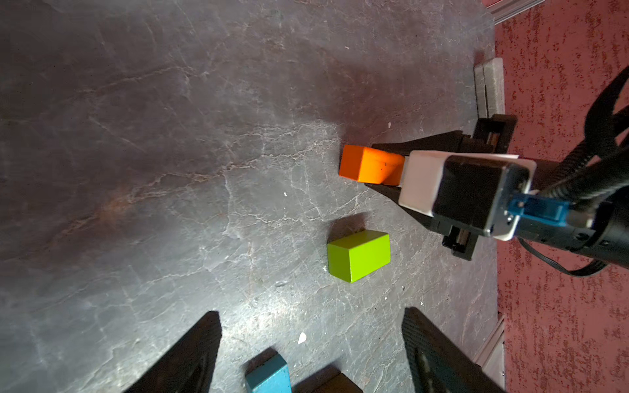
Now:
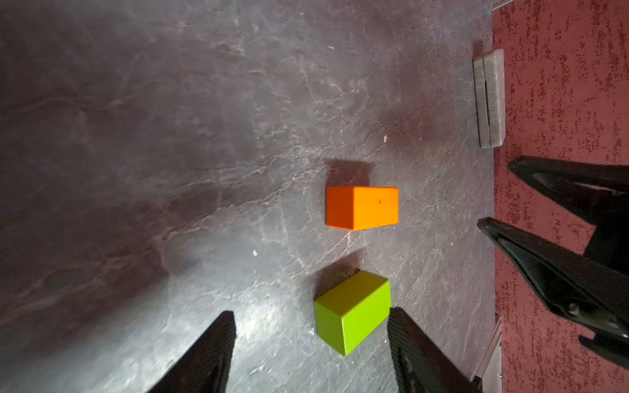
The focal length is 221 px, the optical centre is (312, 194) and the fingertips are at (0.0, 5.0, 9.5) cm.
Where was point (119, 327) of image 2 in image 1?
[198, 222]
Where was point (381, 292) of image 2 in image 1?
[381, 240]
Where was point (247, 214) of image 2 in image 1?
[281, 164]
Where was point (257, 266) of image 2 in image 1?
[286, 204]
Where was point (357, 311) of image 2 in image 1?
[362, 249]
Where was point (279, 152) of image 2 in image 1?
[305, 122]
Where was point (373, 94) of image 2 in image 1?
[380, 87]
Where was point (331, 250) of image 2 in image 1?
[342, 206]
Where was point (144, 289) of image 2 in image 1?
[214, 200]
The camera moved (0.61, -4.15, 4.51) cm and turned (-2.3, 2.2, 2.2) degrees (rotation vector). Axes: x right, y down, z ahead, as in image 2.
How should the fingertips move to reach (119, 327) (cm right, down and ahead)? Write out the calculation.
Same point in image 1: (198, 222)
Lens distortion: small
With the camera's turn undone = (198, 222) rotated by (2.3, -2.2, -2.2) degrees = (189, 218)
Disparity in y = 218 − 327 = -109 px
Pixels from centre = 218 − 194 = 24 px
Depth = (focal length × move down − pixels from centre × move ahead) ÷ disparity = (221 × (-4.15) − 24 × 4.51) ÷ (-109) = (-917.15 − 108.24) ÷ (-109) = -1025.39 ÷ (-109) = 9.4 cm
Right of the camera ≈ -8.2 cm
Down from the camera ≈ 5.3 cm
Offset = (right, down, depth) − fingertips = (-8.2, 5.3, 9.4) − (0.0, 5.0, 9.5) = (-8.2, 0.3, -0.1) cm
Between the fingers? no
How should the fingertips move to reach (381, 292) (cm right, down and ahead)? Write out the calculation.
Same point in image 1: (381, 240)
Lens distortion: small
With the camera's turn undone = (381, 240) rotated by (2.3, -2.2, -2.2) degrees = (373, 228)
Disparity in y = 228 − 292 = -64 px
Pixels from centre = 228 − 194 = 34 px
Depth = (focal length × move down − pixels from centre × move ahead) ÷ disparity = (221 × (-4.15) − 34 × 4.51) ÷ (-64) = (-917.15 − 153.34) ÷ (-64) = -1070.49 ÷ (-64) = 16.7 cm
Right of the camera ≈ 5.2 cm
Down from the camera ≈ 6.9 cm
Offset = (right, down, depth) − fingertips = (5.2, 6.9, 16.7) − (0.0, 5.0, 9.5) = (5.2, 1.9, 7.2) cm
Between the fingers? no
